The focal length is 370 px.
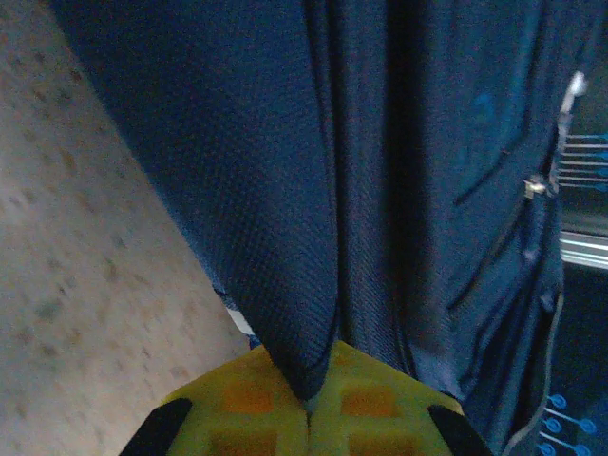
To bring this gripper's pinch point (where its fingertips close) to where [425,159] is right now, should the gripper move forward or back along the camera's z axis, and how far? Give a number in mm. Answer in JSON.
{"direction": "forward", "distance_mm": 38}

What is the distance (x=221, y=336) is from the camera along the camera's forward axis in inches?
4.77

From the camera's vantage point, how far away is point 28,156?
7.3cm

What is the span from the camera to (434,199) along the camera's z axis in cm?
13.7

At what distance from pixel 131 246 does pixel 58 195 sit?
21mm

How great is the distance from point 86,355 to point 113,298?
15 millimetres

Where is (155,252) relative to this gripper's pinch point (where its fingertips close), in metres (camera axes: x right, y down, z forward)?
(-0.041, -0.028, 0.005)

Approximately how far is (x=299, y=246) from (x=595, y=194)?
612 mm

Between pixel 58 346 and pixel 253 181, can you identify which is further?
pixel 58 346

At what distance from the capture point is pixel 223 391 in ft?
0.22

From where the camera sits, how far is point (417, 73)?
0.400ft

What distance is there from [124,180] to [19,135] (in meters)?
0.02

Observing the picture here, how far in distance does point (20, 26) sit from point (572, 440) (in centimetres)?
74.4

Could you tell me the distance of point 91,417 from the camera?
9.2cm

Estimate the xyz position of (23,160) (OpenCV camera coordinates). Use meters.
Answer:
(-0.055, -0.013, 0.072)

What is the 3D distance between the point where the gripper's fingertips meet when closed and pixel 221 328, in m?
0.04

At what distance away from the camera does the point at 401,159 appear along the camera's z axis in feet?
0.44

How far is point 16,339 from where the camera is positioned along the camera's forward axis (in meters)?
0.08

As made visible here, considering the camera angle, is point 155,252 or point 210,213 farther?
point 155,252

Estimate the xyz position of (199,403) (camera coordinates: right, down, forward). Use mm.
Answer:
(-18, 30, 63)

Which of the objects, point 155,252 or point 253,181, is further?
point 155,252

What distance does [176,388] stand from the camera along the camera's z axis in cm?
11.0

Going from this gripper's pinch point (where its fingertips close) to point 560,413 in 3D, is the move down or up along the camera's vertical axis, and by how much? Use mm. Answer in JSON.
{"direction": "down", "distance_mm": 252}

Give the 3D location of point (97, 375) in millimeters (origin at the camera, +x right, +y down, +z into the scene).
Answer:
(-51, 37, 91)
